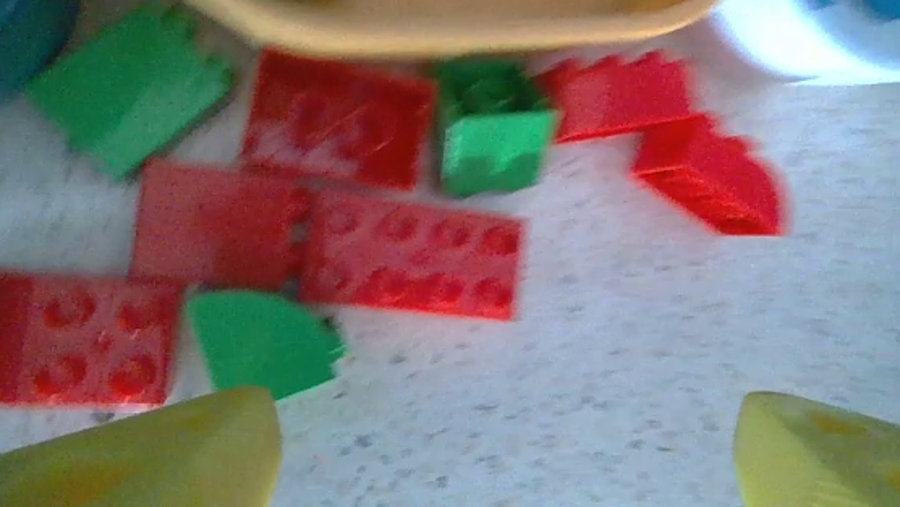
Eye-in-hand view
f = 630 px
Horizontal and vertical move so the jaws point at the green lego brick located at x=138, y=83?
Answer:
Left by 97 mm, up by 24 mm.
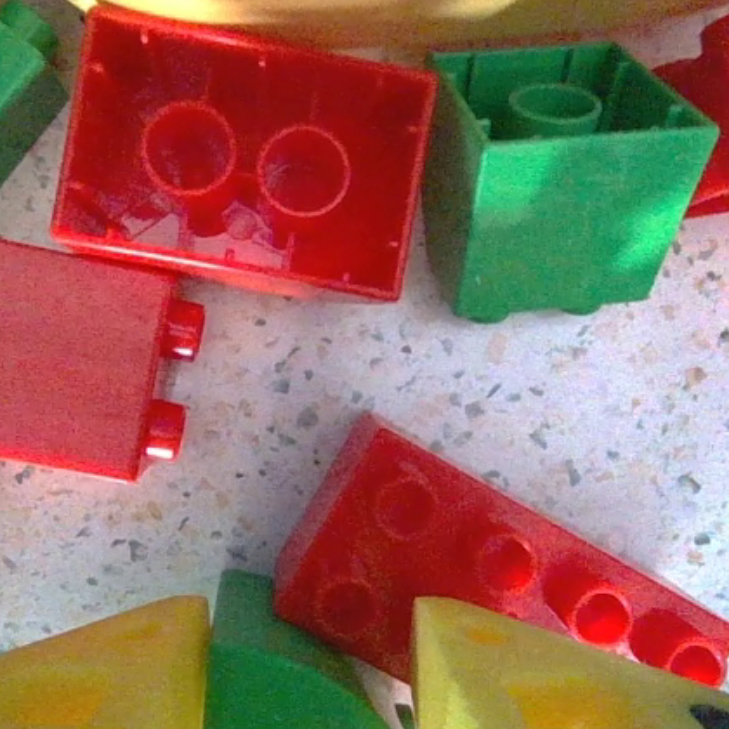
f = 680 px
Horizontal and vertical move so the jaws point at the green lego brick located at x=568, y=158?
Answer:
Right by 33 mm, up by 59 mm.
